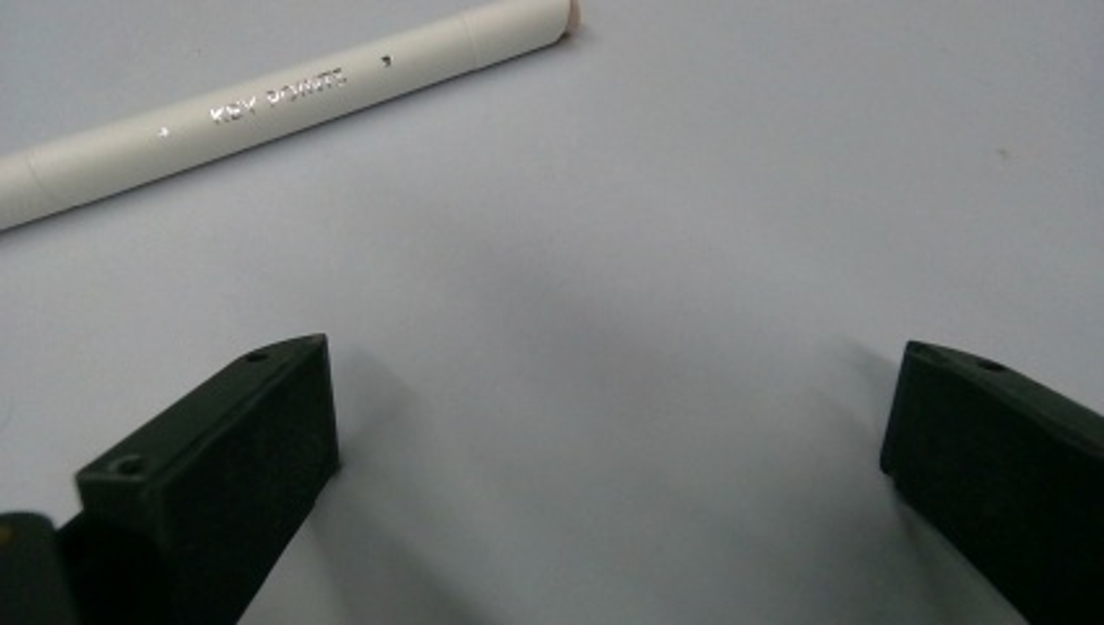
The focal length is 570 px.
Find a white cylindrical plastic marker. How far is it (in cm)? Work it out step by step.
Pixel: (89, 165)
Endpoints: (276, 74), (294, 131)
Size in the image = sqrt((294 - 276)^2 + (131 - 74)^2) = 60 px
Real size ≈ 1.2 cm
Depth = focal length * real size / size in the image = 570 * 1.2 / 60 = 11.4 cm
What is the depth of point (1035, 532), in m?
0.060
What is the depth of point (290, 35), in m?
0.142
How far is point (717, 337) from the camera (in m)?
0.105
